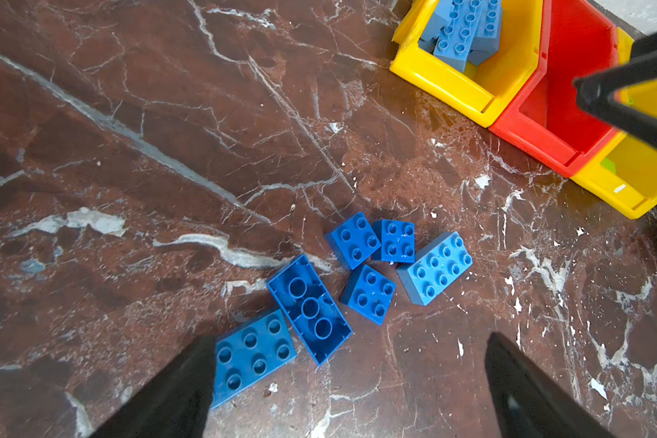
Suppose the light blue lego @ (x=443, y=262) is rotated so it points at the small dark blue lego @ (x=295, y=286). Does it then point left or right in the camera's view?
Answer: Left.
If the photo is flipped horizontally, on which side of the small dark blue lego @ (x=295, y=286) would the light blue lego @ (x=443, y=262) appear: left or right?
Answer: Left.
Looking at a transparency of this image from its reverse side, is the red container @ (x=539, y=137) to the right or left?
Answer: Left.
